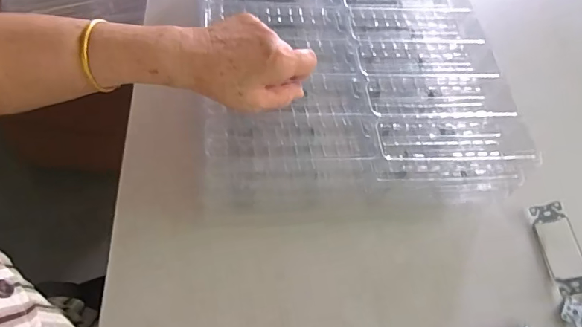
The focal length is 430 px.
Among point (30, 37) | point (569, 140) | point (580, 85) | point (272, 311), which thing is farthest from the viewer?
point (580, 85)

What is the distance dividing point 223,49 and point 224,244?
220 millimetres

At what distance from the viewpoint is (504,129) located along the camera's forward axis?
48.2 cm

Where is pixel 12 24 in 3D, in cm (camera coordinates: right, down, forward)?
(-24.2, -12.0, 35.5)

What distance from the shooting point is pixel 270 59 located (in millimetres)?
384

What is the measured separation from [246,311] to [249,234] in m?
0.083

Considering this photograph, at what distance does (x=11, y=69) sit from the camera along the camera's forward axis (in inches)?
14.24

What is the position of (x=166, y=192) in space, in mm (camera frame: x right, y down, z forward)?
(-147, 34, 498)

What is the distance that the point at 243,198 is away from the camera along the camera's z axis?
462 millimetres

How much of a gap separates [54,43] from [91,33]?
3.2cm

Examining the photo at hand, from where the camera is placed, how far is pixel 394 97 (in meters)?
0.489

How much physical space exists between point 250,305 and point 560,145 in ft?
1.559

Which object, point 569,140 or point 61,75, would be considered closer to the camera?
point 61,75

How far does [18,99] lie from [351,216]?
36.7cm

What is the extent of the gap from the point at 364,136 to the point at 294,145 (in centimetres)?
7.6

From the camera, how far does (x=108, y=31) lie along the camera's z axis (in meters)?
0.370

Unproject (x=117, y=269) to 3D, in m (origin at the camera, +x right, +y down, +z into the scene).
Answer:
(-0.186, 0.112, 0.453)

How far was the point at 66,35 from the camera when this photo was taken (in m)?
0.363

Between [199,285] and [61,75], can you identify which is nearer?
[61,75]

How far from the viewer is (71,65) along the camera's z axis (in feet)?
1.213

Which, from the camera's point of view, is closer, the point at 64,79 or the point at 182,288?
the point at 64,79

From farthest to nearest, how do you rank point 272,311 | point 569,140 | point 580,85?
point 580,85, point 569,140, point 272,311

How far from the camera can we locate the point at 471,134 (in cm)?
48.4
